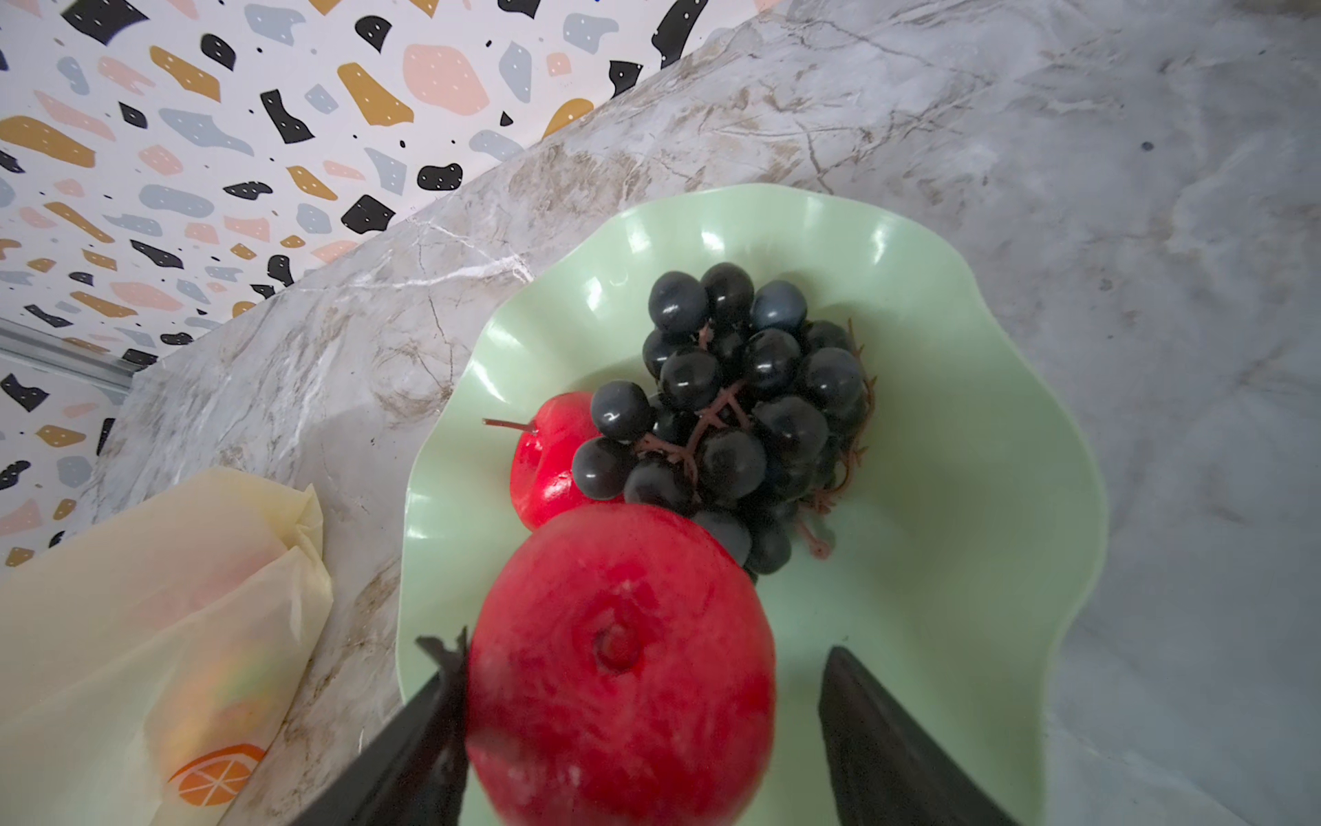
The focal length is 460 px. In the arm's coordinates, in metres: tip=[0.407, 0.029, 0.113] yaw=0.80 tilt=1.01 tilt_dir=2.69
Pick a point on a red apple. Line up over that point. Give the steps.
Red apple: at (609, 573)
Spot straight below the gripper: (653, 674)
Error right in the image ≈ 0.005 m (as if seen from straight overhead; perspective puts the point's pixel left of the landing spot)
Error up in the image ≈ 0.015 m
Image right, in the arm's axes = (cos(yaw), sin(yaw)) = (cos(0.80), sin(0.80)) = (0.697, 0.717)
Image up, in the arm's axes = (-sin(yaw), cos(yaw)) = (-0.717, 0.697)
Move = error right × image right + error up × image up = 0.005 × (0.697, 0.717) + 0.015 × (-0.717, 0.697) = (-0.007, 0.014) m
Goal = tip + move = (0.407, 0.029) + (-0.007, 0.014) = (0.400, 0.043) m
Distance to move = √((-0.007)² + 0.014²) = 0.016 m
Already lined up (within 0.02 m)? 0.016 < 0.02, so yes
